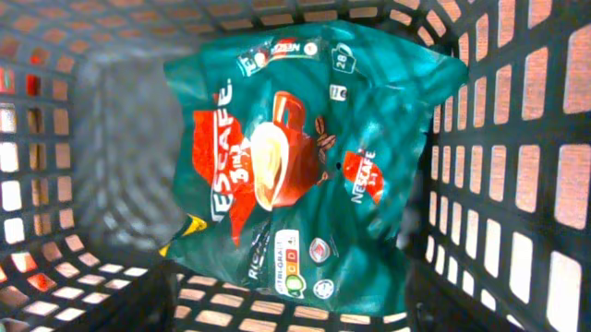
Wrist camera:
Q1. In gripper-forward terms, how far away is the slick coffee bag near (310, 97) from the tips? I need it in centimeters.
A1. about 12.4 centimeters

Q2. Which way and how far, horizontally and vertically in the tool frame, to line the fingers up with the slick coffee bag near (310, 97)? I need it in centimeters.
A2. right 1.1 centimeters / up 3.0 centimeters

